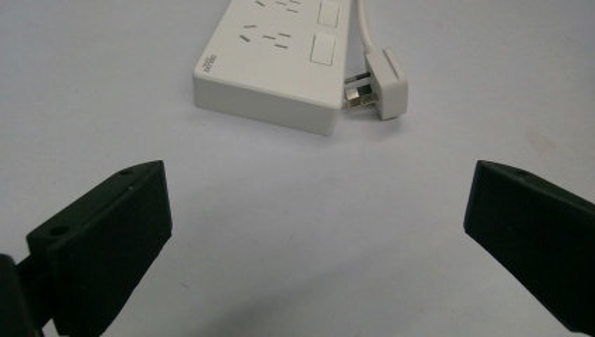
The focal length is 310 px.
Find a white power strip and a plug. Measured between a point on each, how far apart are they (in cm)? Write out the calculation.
White power strip: pixel (270, 72), depth ~ 17.8 cm
Plug: pixel (385, 93), depth ~ 18.0 cm
Difference across the image ~ 6.9 cm
Depth difference = 18.0 - 17.8 = 0.2 cm
Total distance = sqrt(difference across the image**2 + depth difference**2) = sqrt(6.9**2 + 0.2**2) = 6.9 cm
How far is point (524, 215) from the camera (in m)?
0.075
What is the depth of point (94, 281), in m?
0.061
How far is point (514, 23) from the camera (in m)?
0.317
